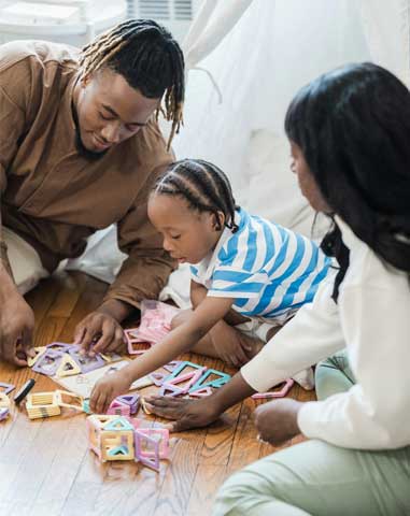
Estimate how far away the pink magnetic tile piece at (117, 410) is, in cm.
194.1
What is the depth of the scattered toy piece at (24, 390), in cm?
198.8
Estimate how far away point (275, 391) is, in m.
2.005
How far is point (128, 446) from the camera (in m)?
1.832
